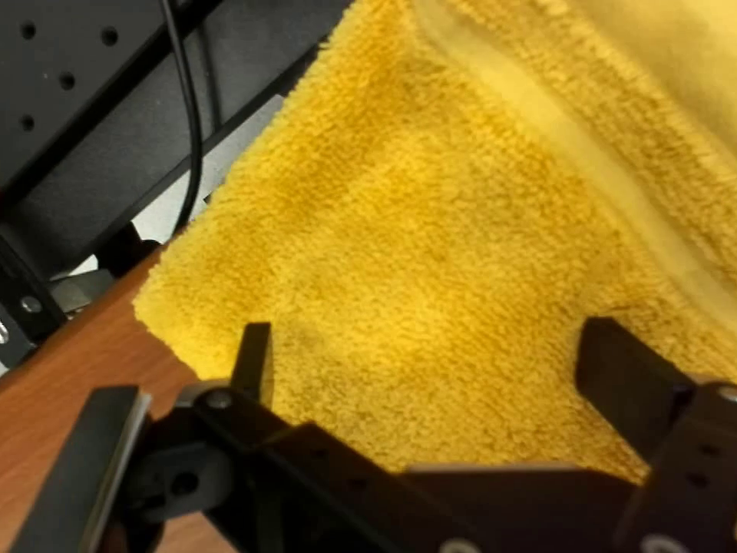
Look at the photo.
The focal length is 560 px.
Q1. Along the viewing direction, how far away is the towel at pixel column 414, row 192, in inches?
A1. 6.6in.

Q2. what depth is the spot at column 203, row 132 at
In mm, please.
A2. 231mm.

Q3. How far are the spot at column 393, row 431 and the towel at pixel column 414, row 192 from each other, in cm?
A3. 7.4cm.

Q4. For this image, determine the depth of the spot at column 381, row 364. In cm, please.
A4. 17.4cm.

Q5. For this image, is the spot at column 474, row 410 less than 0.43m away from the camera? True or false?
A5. True.

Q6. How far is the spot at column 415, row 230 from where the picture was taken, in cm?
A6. 16.8cm.

